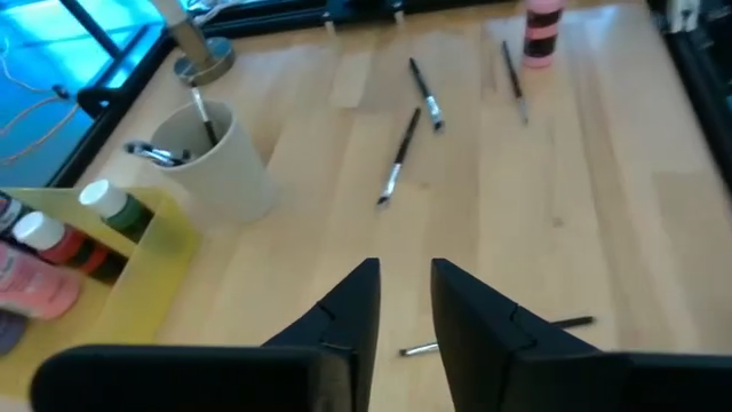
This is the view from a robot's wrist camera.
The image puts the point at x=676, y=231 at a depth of 0.28 m.
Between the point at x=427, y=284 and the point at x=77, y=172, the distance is 0.50 m.
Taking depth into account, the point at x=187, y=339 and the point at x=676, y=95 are 0.51 m apart.
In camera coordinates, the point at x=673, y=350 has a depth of 0.24 m.
